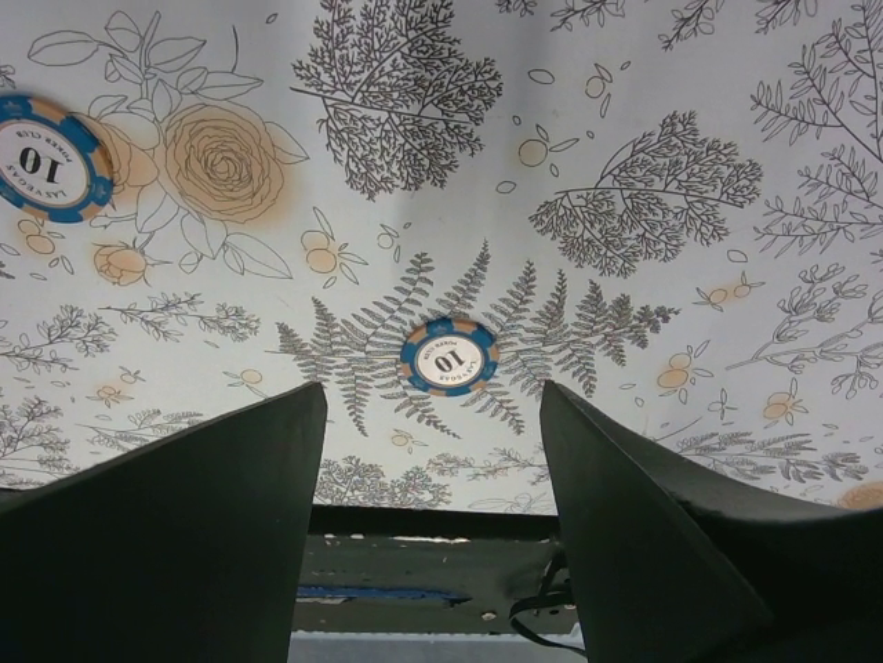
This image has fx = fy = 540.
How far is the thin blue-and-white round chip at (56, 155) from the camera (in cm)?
17.7
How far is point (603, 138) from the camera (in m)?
0.169
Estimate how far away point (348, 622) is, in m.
0.356
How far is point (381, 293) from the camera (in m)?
0.203
